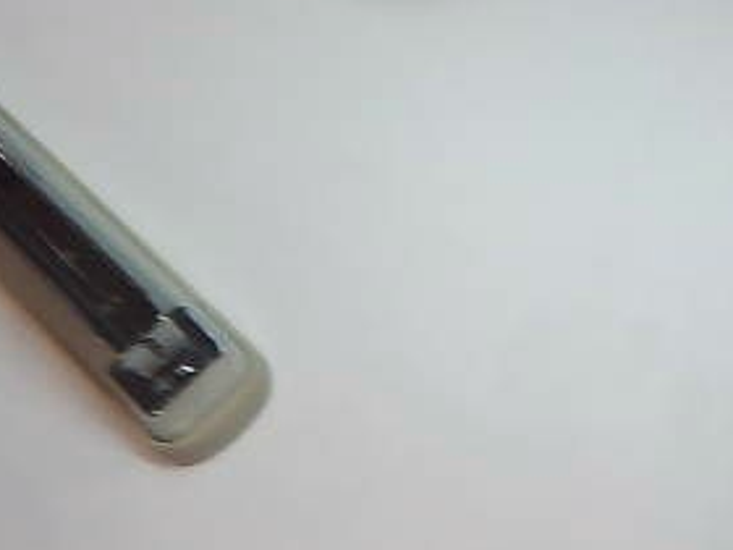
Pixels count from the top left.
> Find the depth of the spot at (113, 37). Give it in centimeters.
39.2cm
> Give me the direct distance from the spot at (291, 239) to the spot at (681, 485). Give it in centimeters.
13.1cm
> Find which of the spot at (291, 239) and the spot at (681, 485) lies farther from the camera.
the spot at (291, 239)
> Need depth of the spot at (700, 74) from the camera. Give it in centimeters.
35.1cm
